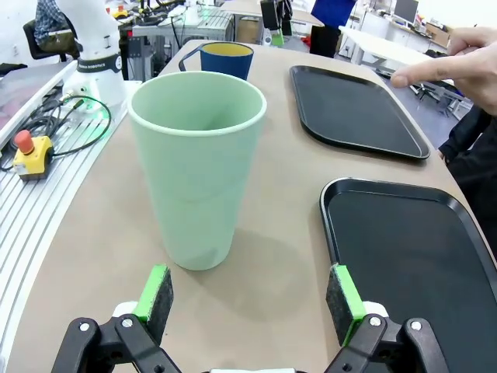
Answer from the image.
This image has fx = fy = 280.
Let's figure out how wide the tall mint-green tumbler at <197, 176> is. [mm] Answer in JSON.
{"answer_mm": 73}
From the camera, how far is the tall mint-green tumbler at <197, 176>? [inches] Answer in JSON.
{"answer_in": 6.4}
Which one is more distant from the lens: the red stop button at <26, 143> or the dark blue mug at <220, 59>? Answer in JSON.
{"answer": "red stop button"}
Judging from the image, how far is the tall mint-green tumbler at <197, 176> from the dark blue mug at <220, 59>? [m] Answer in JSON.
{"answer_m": 0.256}
